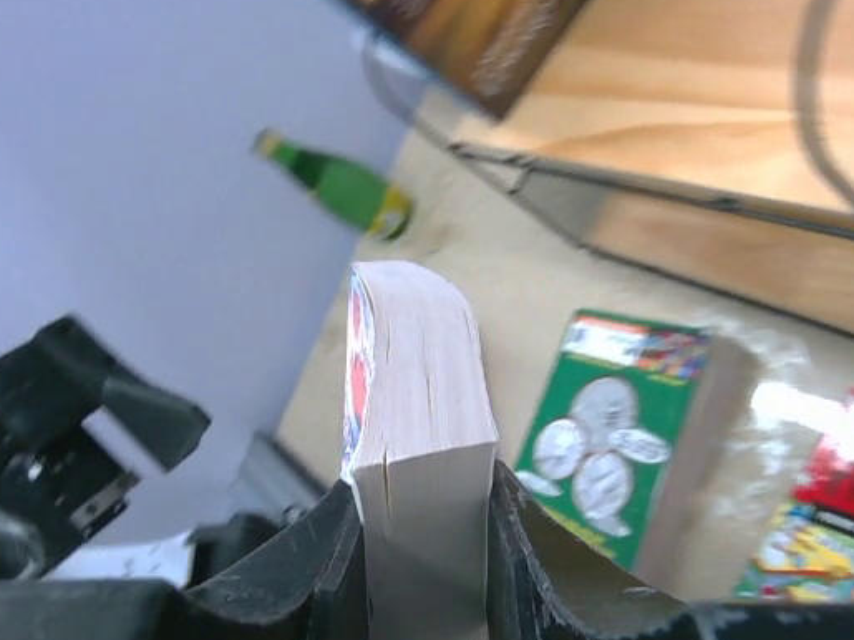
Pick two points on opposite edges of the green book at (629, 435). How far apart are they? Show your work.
Real size: about 13.3 cm
Edges: (541, 399), (709, 469)
Apparent size = sqrt((709 - 541)^2 + (469 - 399)^2) = 182 px
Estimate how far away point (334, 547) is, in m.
0.09
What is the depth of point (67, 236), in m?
0.69
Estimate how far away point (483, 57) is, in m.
0.37
